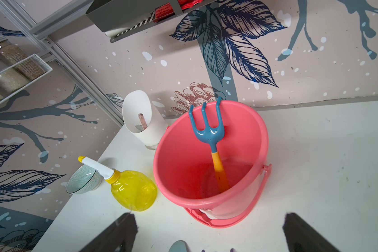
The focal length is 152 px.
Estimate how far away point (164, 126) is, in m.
0.55
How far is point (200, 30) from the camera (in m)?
0.45
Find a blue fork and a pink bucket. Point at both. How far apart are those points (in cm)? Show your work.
Blue fork: pixel (210, 134), depth ≈ 33.4 cm
Pink bucket: pixel (250, 131), depth ≈ 31.2 cm
Difference in the image plane ≈ 8.4 cm
Depth difference = 33.4 - 31.2 = 2.2 cm
Straight-line distance = √(difference in the image plane² + depth difference²) = √(8.4² + 2.2²) = 8.7 cm
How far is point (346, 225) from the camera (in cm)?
27.9
